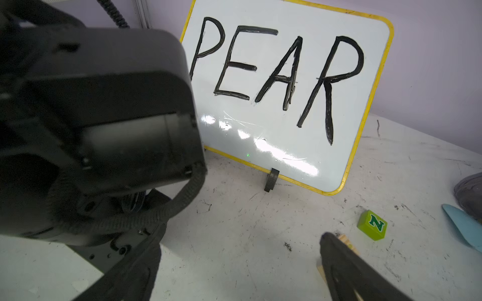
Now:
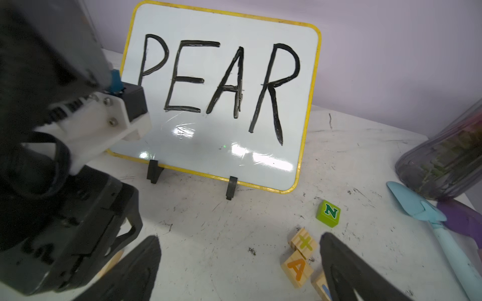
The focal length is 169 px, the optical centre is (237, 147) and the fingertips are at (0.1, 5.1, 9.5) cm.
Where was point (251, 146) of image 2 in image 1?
[297, 141]
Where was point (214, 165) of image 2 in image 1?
[256, 154]
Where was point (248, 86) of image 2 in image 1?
[302, 79]
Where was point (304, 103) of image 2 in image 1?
[363, 104]
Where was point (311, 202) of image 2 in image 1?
[353, 210]
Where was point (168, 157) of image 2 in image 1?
[211, 140]
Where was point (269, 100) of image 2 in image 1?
[323, 95]
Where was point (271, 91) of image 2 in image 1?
[327, 86]
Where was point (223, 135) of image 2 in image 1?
[269, 126]
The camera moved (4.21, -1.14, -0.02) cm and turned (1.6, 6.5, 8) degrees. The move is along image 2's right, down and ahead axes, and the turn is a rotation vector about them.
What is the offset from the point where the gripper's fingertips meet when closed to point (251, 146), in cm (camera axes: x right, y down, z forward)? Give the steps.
Match in image 1: (297, 141)
Lens distortion: small
With the camera's turn undone = (297, 141) rotated by (-1.6, -6.5, -8) degrees = (275, 139)
Parallax in x = 275 − 251 = 24 px
Pixels from centre = 275 − 237 = 38 px
Depth = (focal length × move right − pixels from centre × move ahead) ÷ parallax = (169 × 4.21 − 38 × (-0.02)) ÷ 24 = (711.49 − (-0.76)) ÷ 24 = 712.25 ÷ 24 = 29.7 cm
Right of the camera = (x − centre x) × depth ÷ focal length = (251 − 237) × 29.7 ÷ 169 = 2.5 cm
Down from the camera = (y − centre y) × depth ÷ focal length = (146 − 147) × 29.7 ÷ 169 = -0.2 cm
From the fingertips = (right, down, depth) − fingertips = (2.5, -0.2, 29.7) − (0.1, 5.1, 9.5) = (2.4, -5.3, 20.2) cm
Is that point where the fingertips would close? no
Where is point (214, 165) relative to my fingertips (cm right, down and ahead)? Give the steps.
Match in image 1: (256, 154)
Lens distortion: small
With the camera's turn undone = (256, 154) rotated by (-1.6, -6.5, -8) degrees = (238, 157)
Parallax in x = 238 − 214 = 24 px
Pixels from centre = 238 − 237 = 1 px
Depth = (focal length × move right − pixels from centre × move ahead) ÷ parallax = (169 × 4.21 − 1 × (-0.02)) ÷ 24 = (711.49 − (-0.02)) ÷ 24 = 711.51 ÷ 24 = 29.6 cm
Right of the camera ≈ -4.1 cm
Down from the camera ≈ 3.0 cm
From the fingertips = (right, down, depth) − fingertips = (-4.1, 3.0, 29.6) − (0.1, 5.1, 9.5) = (-4.2, -2.1, 20.1) cm
Is that point where the fingertips would close? no
